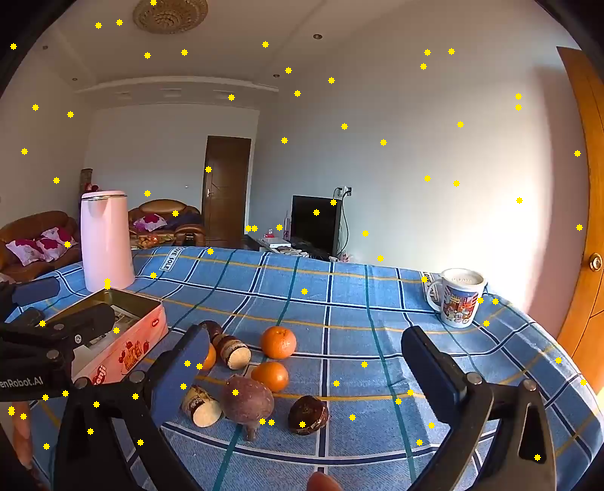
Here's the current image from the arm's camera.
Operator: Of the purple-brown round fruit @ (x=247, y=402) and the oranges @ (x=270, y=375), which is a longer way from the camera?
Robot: The oranges.
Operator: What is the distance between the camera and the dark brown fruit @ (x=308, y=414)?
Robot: ~17.2 centimeters.
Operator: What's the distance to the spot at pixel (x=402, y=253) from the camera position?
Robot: ~139.0 centimeters.
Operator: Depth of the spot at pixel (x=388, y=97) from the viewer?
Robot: ~129.4 centimeters.
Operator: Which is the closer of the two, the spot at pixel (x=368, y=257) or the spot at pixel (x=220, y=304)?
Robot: The spot at pixel (x=220, y=304).
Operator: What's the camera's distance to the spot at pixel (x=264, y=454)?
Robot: ~14.3 centimeters.
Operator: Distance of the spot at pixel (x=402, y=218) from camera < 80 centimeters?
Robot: No.
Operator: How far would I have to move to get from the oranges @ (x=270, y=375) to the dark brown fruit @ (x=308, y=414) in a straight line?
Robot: ~6.3 centimeters.
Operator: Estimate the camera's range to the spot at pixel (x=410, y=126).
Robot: ~118.7 centimeters.
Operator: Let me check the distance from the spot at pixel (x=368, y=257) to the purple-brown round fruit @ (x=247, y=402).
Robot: ~158.7 centimeters.
